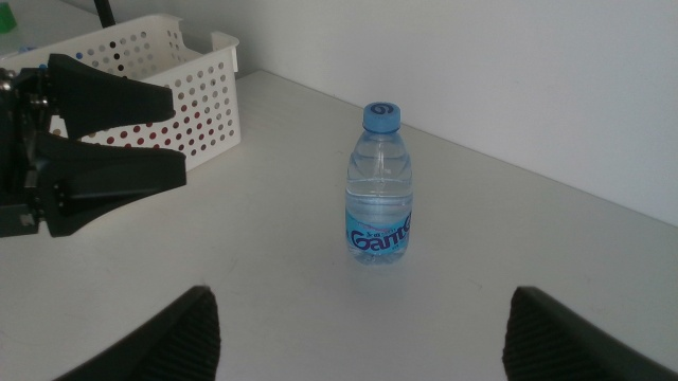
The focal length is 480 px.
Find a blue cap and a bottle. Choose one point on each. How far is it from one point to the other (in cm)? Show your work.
Blue cap: at (379, 114), depth ≈ 40.4 cm
Bottle: at (379, 168), depth ≈ 42.4 cm
Offset in the image plane ≈ 4.5 cm
Depth offset = 42.4 - 40.4 = 2.0 cm
Distance = √(offset in the image plane² + depth offset²) = √(4.5² + 2.0²) = 4.9 cm
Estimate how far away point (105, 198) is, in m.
0.25
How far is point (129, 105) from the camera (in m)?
0.32
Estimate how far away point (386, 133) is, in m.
0.41
